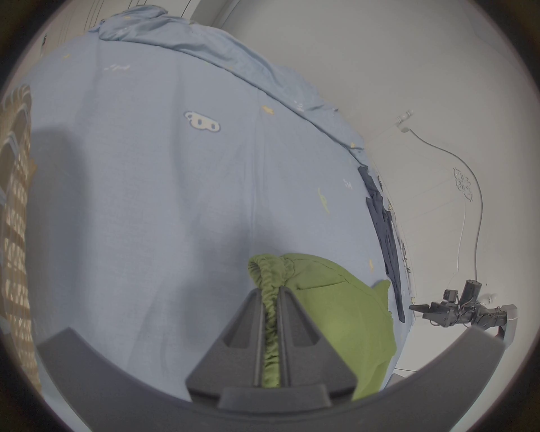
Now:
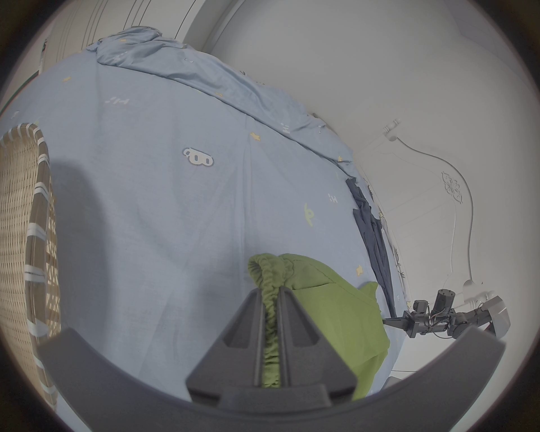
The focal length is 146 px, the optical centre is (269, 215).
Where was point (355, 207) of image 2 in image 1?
[368, 196]
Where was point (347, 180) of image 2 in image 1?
[359, 168]
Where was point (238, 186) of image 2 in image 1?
[251, 157]
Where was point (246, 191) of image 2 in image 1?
[260, 163]
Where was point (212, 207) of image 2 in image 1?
[220, 177]
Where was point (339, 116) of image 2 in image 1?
[349, 103]
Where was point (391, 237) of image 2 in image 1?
[399, 231]
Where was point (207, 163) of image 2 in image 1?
[213, 128]
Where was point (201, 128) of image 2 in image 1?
[208, 95]
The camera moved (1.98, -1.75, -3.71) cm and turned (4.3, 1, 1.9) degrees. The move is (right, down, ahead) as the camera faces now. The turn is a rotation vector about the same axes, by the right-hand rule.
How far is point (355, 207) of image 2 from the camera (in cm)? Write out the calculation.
Same point in image 1: (368, 196)
Lens distortion: too large to triangulate
Depth ≈ 58.4 cm
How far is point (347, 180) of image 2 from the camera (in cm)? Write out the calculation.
Same point in image 1: (359, 168)
Lens distortion: too large to triangulate
Depth ≈ 67.9 cm
